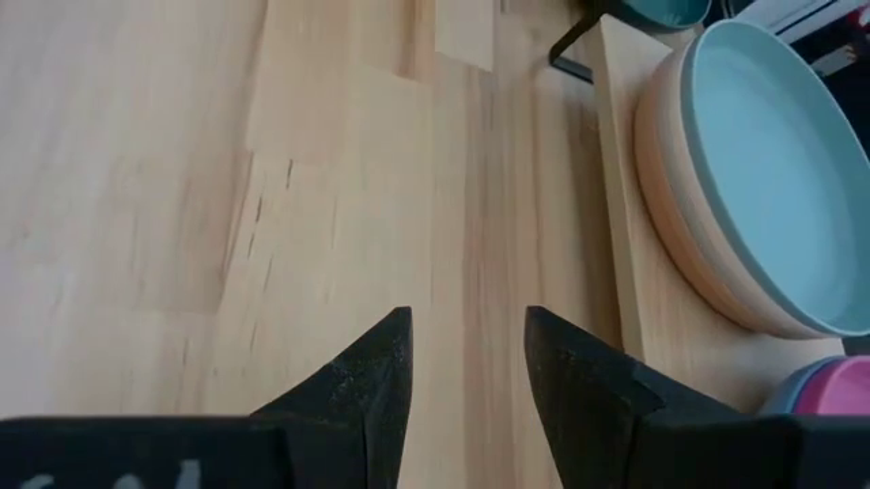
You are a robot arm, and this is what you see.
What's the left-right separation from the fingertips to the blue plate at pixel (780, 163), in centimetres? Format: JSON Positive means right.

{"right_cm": 21.2}

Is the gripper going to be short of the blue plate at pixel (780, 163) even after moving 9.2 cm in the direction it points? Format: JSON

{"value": true}

